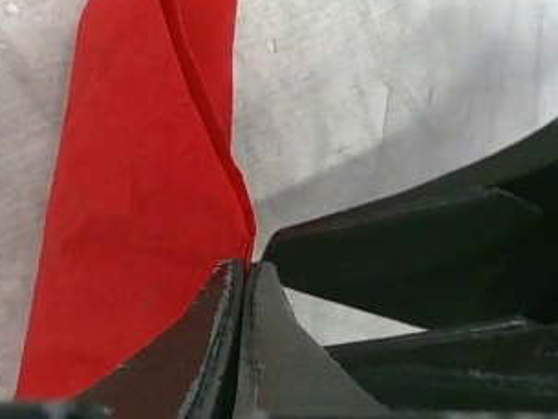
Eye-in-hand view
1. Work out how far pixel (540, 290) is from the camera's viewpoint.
The camera is 0.200 m from pixel (540, 290).
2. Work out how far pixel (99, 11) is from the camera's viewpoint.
The camera is 0.200 m from pixel (99, 11).
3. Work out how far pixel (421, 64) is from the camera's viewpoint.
The camera is 0.285 m from pixel (421, 64).
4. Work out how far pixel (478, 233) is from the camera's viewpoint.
The camera is 0.189 m from pixel (478, 233).
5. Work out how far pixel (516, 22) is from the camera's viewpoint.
The camera is 0.305 m from pixel (516, 22).
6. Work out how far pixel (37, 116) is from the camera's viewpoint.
The camera is 0.218 m from pixel (37, 116).
